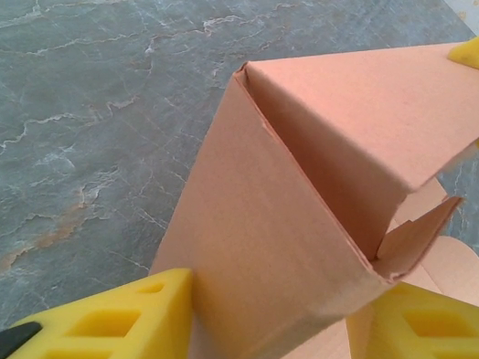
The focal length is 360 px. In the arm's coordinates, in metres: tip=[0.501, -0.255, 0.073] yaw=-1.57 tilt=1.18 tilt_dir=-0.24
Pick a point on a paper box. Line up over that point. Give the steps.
Paper box: at (318, 144)
Where the gripper would land: (268, 287)
Offset right in the image: about -0.013 m (measured parallel to the ground, though from here the point appears right of the landing spot)
Offset up in the image: about 0.011 m
Image right, in the arm's axes = (cos(yaw), sin(yaw)) = (cos(-1.57), sin(-1.57)) = (0.001, -1.000)
Image up, in the arm's axes = (-sin(yaw), cos(yaw)) = (1.000, 0.001)
Move = offset right * image right + offset up * image up = -0.013 * (0.001, -1.000) + 0.011 * (1.000, 0.001) = (0.011, 0.013) m
New position = tip + move = (0.501, -0.255) + (0.011, 0.013) = (0.512, -0.242) m
Length of the move = sqrt(0.011^2 + 0.013^2) = 0.017 m
Lined up already (within 0.02 m)? 0.017 < 0.02, so yes
